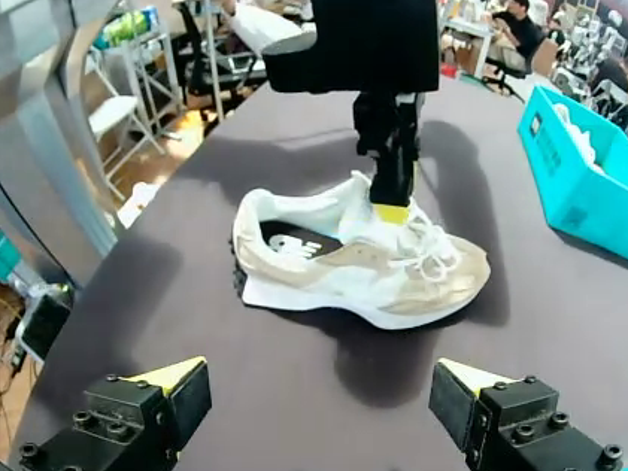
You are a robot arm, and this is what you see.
In this picture, how far from the camera is the surface at <397, 121> in meters? Answer: 0.163 metres.
In this picture, how far from the camera is the surface at <255, 79> in meters? Answer: 1.628 metres.
In this picture, how far from the camera is the surface at <430, 233> in meters? Answer: 0.286 metres.
In this picture, how far from the camera is the surface at <273, 430> in meters? Answer: 0.258 metres.
In this picture, how far from the camera is the surface at <531, 79> in meters? Answer: 3.308 metres.
In this picture, how far from the camera is the surface at <366, 99> in meters? Answer: 0.169 metres.
How far into the scene is the surface at <428, 88>, counting from the camera in meters? Answer: 0.152 metres.
Please determine how far apart the surface at <366, 99> and the surface at <430, 233> are. (in meters) Answer: 0.162 metres.
